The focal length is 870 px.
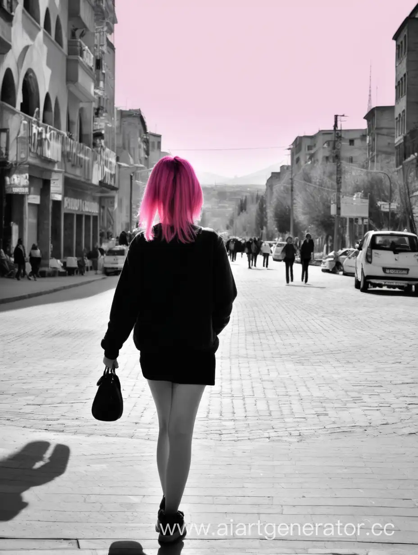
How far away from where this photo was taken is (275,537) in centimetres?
409

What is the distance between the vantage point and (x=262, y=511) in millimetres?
4477

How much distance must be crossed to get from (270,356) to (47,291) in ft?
54.3

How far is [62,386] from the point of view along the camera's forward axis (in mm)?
8680

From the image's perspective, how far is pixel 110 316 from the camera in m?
4.15

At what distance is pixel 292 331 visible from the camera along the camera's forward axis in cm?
1463

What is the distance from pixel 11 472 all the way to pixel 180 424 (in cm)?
161

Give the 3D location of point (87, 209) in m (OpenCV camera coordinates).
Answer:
(-7.25, -4.06, 51.75)

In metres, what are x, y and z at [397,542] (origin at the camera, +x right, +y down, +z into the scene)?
(0.87, 1.22, 4.00)

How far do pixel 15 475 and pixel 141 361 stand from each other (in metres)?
1.51

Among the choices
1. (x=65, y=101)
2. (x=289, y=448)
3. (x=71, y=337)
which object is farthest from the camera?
(x=65, y=101)

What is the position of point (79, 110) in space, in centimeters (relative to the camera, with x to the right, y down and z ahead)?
(-752, -968, 5031)

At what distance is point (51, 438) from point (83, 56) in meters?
43.4

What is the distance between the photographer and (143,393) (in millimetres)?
8344

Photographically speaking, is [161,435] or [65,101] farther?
[65,101]

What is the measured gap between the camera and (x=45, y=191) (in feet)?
133

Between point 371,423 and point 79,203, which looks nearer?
point 371,423

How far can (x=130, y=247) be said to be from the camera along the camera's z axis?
4020 mm

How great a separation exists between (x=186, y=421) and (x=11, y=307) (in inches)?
665

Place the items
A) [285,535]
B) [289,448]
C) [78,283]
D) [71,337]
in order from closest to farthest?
1. [285,535]
2. [289,448]
3. [71,337]
4. [78,283]

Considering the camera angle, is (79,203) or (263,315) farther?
(79,203)

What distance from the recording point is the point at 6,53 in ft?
107

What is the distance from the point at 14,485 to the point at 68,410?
2483 millimetres
